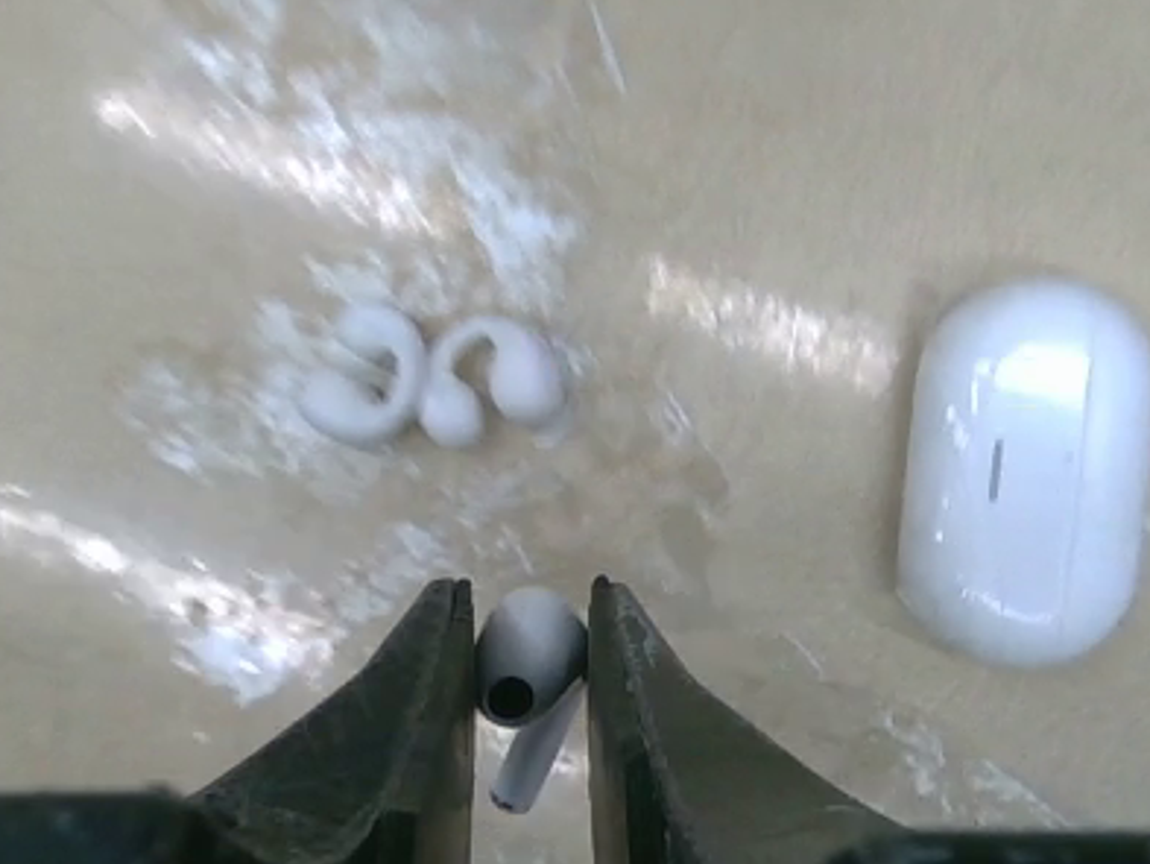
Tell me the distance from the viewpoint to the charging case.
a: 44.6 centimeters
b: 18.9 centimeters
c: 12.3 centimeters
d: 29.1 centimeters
b
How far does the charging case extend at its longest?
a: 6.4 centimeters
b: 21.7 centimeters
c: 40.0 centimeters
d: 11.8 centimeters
a
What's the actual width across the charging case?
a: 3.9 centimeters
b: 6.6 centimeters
a
